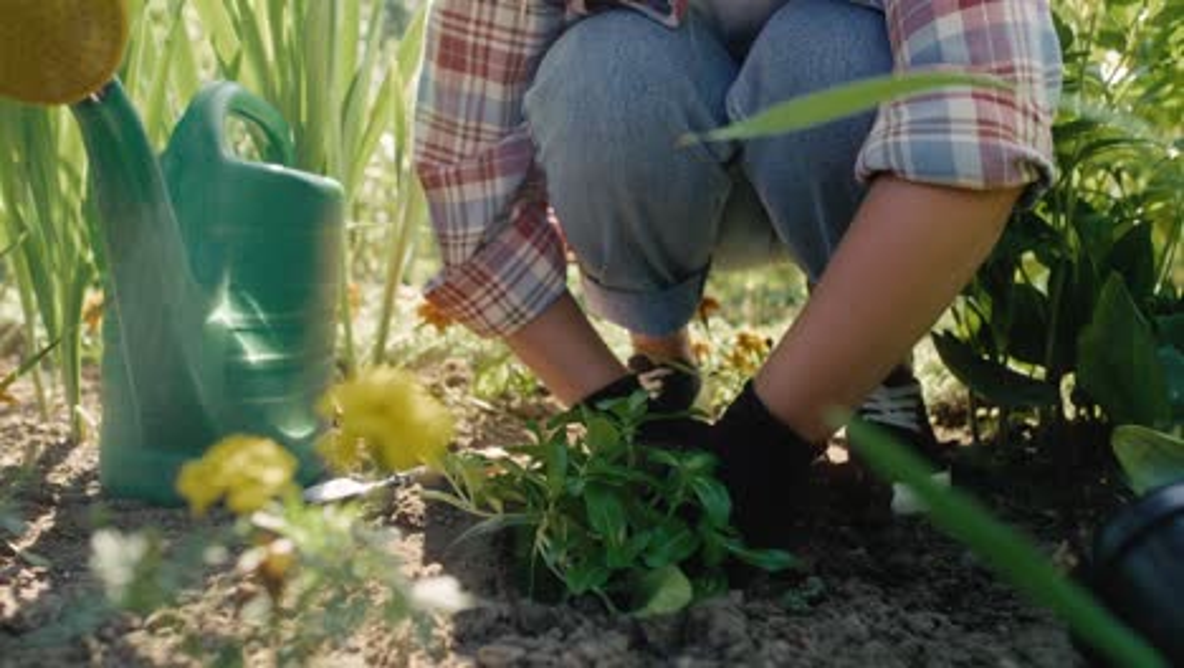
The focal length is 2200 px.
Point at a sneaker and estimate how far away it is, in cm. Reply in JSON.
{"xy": [906, 428], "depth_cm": 213.7}
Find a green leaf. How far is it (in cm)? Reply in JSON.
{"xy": [841, 102], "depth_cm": 120.9}
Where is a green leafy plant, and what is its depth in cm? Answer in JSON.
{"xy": [608, 512], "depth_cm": 169.3}
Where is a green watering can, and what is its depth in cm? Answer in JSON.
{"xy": [208, 289], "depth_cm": 194.0}
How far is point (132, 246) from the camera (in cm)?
187.1
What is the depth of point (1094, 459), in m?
2.077
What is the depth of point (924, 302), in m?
1.789
